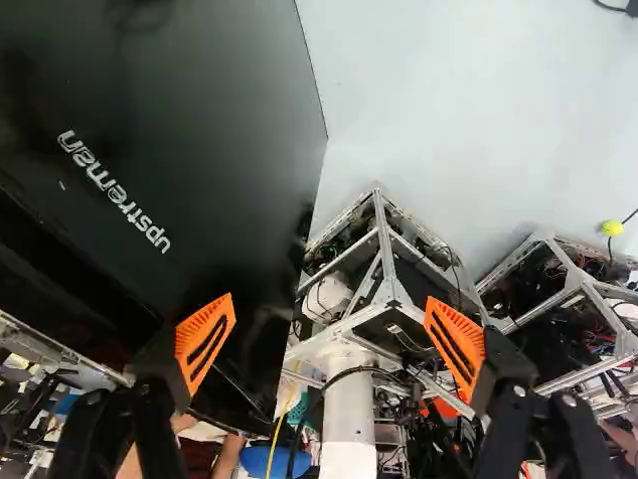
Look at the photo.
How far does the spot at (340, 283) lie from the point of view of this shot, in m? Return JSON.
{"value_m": 0.718}

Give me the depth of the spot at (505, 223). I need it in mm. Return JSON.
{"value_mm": 984}

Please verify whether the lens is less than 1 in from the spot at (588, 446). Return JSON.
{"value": false}

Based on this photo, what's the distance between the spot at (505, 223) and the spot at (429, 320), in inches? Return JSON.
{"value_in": 42.9}

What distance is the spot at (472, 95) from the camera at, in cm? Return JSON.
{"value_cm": 71.4}

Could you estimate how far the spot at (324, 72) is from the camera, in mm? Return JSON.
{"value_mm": 715}

